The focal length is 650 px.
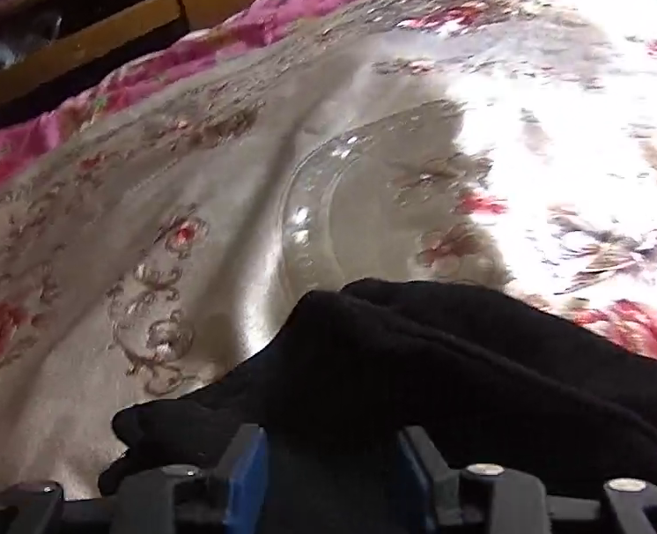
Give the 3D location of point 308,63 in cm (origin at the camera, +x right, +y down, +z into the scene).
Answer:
(-2.1, -21.5, 67.4)

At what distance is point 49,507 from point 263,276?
313 millimetres

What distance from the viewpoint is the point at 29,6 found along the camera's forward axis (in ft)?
4.007

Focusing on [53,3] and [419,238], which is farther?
[53,3]

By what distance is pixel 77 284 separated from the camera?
17.51 inches

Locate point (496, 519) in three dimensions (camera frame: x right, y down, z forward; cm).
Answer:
(2.1, 3.2, 7.7)

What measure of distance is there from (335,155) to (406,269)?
0.155 metres

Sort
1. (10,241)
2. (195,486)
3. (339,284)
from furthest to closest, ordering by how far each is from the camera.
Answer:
(10,241)
(339,284)
(195,486)

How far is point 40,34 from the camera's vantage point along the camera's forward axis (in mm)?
1240

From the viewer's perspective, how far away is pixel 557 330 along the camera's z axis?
25.1 centimetres

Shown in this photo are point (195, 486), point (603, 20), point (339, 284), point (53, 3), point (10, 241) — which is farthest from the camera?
point (53, 3)

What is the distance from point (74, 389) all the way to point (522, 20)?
0.604m

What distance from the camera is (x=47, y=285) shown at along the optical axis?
45.7 cm

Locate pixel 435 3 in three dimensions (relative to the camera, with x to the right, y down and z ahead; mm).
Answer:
(139, -344, 802)

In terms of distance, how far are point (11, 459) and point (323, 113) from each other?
37.4 centimetres

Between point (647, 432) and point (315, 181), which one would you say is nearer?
point (647, 432)

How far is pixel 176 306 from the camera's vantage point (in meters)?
0.391

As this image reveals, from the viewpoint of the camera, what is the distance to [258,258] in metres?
0.404

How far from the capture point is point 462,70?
58.5cm

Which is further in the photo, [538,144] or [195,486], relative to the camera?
[538,144]

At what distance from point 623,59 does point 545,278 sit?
36.0 centimetres

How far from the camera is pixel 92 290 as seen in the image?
0.433 meters

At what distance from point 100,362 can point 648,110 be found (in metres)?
0.448
